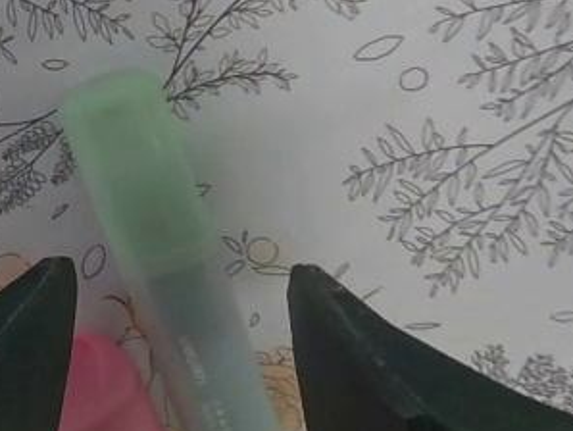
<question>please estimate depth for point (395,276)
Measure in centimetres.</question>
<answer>19.7</answer>
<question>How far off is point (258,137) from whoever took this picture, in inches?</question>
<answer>7.2</answer>
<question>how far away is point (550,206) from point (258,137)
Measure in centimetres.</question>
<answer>7.4</answer>
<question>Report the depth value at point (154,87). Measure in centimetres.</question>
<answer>16.3</answer>
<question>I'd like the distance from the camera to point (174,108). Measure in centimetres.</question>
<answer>17.8</answer>
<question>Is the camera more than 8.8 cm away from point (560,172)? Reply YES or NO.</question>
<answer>YES.</answer>
